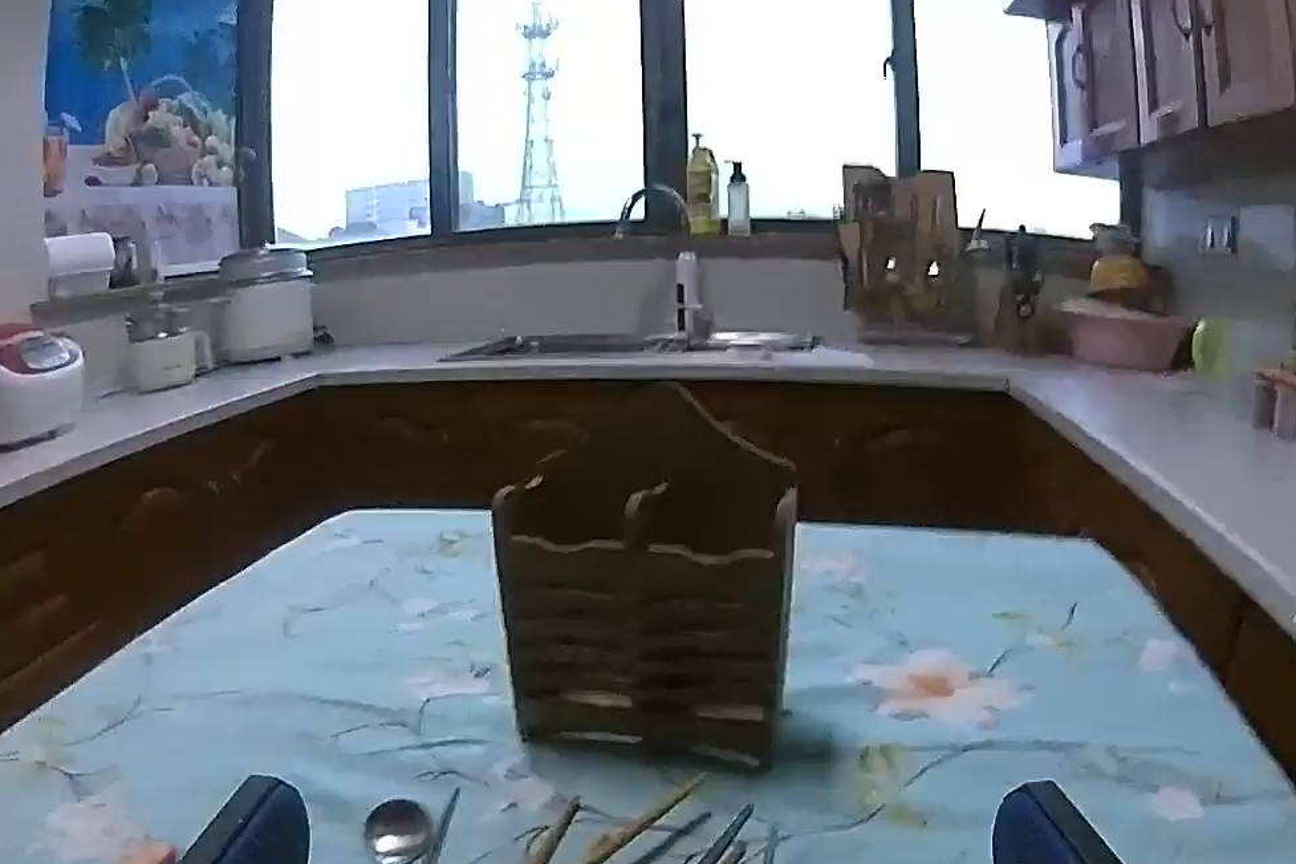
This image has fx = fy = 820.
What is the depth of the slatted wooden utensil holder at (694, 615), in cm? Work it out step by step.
Actual span ≈ 14.8 cm
Edges: (496, 560), (791, 580)
Apparent span = sqrt((791 - 496)^2 + (580 - 560)^2) = 296 px
Depth = focal length * actual span / apparent span = 820 * 14.8 / 296 = 41.0 cm
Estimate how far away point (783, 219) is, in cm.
203.7
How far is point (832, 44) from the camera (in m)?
2.01
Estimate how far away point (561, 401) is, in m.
1.61
